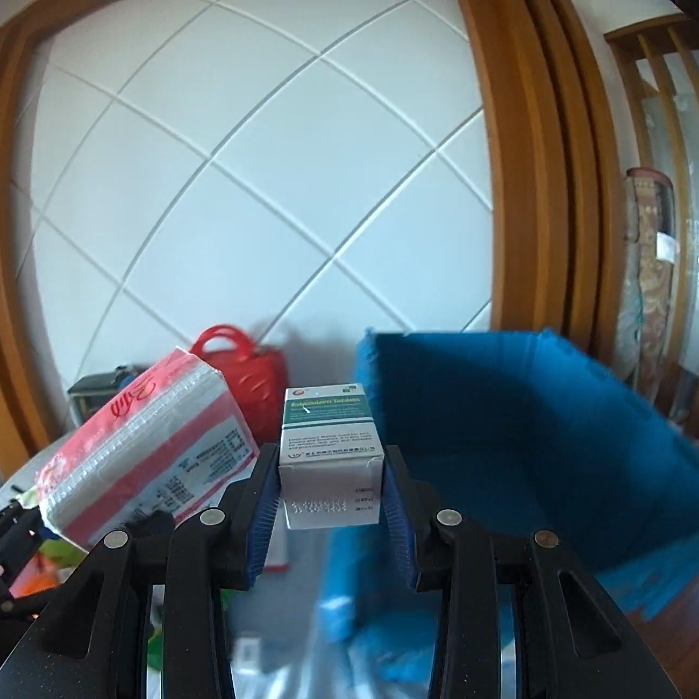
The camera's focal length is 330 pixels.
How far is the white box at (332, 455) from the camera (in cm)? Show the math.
True size ≈ 3.5 cm
Opposite edges: (279, 460), (382, 452)
Size in the image = √((382 − 279)² + (460 − 452)²) = 103 px
Depth = focal length × true size / size in the image = 330 × 3.5 / 103 = 11.2 cm
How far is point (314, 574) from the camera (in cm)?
45.8
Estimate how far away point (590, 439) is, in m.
0.406
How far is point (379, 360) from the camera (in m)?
0.660
